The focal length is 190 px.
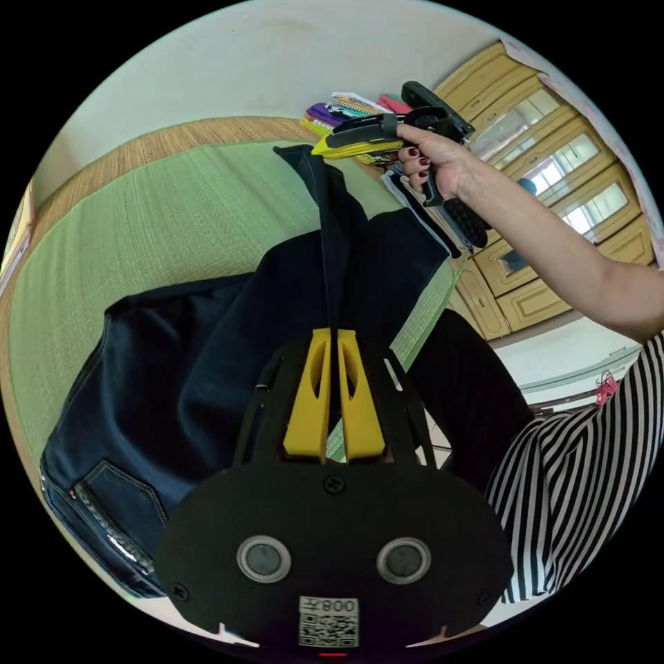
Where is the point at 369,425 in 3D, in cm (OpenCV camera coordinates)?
(1.3, 3.3, 7.1)

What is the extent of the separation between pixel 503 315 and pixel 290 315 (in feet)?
6.381

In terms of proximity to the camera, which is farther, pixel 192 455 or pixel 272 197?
pixel 272 197

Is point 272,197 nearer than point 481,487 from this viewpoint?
No

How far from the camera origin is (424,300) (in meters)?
0.443

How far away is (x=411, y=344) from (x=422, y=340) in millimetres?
41

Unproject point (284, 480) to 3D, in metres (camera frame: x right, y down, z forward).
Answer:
(-0.015, 0.042, 0.048)

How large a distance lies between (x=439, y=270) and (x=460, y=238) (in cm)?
19.3

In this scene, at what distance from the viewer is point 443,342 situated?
0.413 m

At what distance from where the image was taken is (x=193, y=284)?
21.9 centimetres

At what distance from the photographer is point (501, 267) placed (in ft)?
3.806

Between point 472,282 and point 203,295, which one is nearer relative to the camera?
point 203,295

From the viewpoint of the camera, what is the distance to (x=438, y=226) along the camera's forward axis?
22.37 inches

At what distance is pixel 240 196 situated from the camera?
1.042 ft

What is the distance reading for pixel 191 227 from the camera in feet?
0.850

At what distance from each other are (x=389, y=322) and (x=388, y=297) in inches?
2.21

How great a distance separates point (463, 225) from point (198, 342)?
0.792 meters

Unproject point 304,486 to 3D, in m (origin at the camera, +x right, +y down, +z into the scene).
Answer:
(-0.009, 0.043, 0.047)

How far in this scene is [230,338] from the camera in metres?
0.225

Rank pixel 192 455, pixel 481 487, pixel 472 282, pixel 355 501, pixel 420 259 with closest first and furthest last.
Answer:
pixel 355 501 < pixel 192 455 < pixel 481 487 < pixel 420 259 < pixel 472 282

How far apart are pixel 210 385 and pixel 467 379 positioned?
1.546ft

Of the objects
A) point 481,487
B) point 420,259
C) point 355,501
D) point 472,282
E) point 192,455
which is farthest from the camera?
point 472,282

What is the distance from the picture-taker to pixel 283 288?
278 mm
